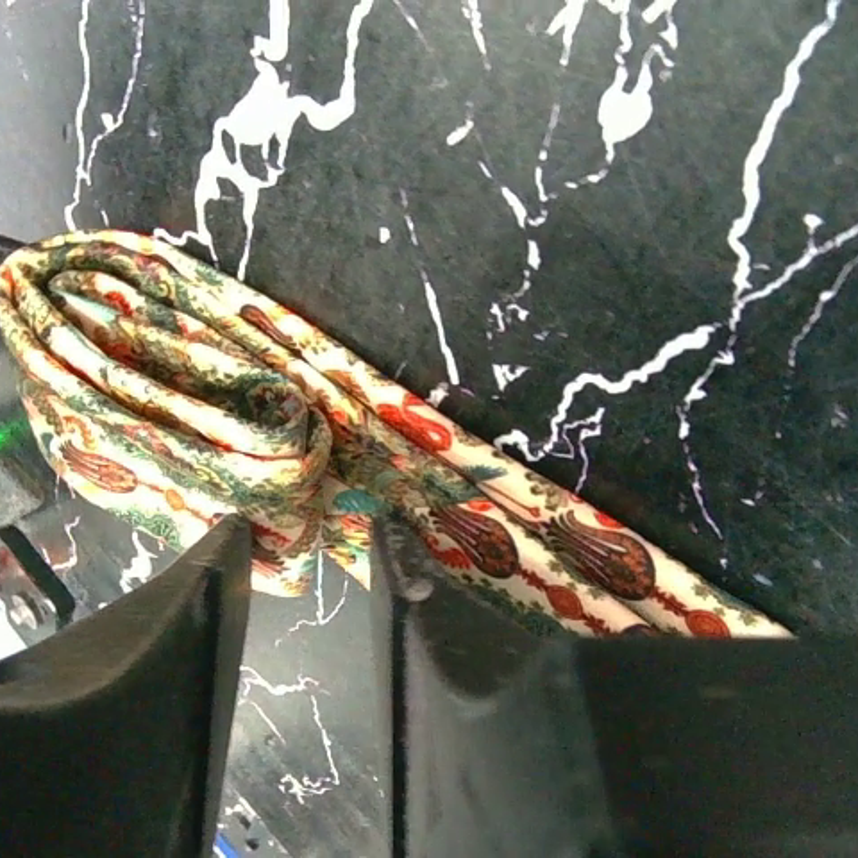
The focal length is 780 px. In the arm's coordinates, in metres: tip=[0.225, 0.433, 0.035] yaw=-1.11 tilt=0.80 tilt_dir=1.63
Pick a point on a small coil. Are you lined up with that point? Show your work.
Small coil: at (161, 383)
Where the gripper would land if lowered vertically: (305, 528)
Error right in the picture ≈ -0.030 m
Error up in the picture ≈ 0.024 m
Picture right, in the arm's axes = (cos(yaw), sin(yaw)) = (cos(-1.11), sin(-1.11)) = (0.445, -0.896)
Picture up, in the arm's axes = (-sin(yaw), cos(yaw)) = (0.896, 0.445)
Move = error right · picture right + error up · picture up = -0.030 · (0.445, -0.896) + 0.024 · (0.896, 0.445) = (0.008, 0.038) m
New position = tip + move = (0.225, 0.433) + (0.008, 0.038) = (0.233, 0.471) m
Length of the move = √(0.008² + 0.038²) = 0.039 m
Lined up (within 0.02 m)? 0.039 ≥ 0.02, so no
